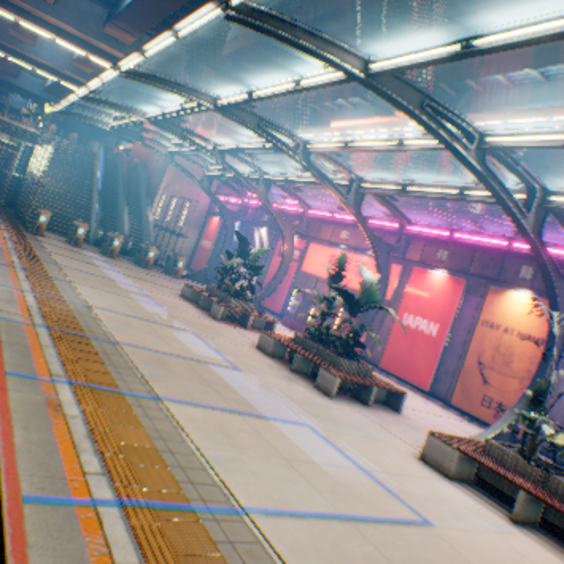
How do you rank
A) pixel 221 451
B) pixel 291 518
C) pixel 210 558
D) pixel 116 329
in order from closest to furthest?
pixel 210 558, pixel 291 518, pixel 221 451, pixel 116 329

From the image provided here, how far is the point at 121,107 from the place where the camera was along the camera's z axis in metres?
20.7

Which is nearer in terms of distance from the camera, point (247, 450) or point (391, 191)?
point (247, 450)

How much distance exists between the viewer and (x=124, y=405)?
294 inches

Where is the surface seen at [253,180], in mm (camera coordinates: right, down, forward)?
(-1574, -5409, 26234)

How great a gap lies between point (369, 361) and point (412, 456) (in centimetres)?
1142

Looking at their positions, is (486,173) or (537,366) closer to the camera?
(486,173)

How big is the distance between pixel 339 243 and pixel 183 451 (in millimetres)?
19836

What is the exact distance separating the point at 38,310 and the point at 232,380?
451cm

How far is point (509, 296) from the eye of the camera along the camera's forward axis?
17754 millimetres

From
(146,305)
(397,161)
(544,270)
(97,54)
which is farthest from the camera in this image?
(397,161)

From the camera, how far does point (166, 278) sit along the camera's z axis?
88.9 feet

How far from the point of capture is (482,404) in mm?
17581

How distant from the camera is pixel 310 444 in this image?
903 cm

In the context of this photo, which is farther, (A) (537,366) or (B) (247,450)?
(A) (537,366)

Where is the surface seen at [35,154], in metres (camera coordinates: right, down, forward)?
(-17.11, -8.85, 33.40)

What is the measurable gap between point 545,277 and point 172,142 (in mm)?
30329

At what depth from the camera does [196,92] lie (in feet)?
49.9

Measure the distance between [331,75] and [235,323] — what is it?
11.7 m

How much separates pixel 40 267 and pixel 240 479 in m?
12.4

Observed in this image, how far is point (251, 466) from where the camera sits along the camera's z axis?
711cm

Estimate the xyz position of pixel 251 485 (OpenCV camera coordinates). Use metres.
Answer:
(-0.40, 2.49, 6.54)

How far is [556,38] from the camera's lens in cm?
672
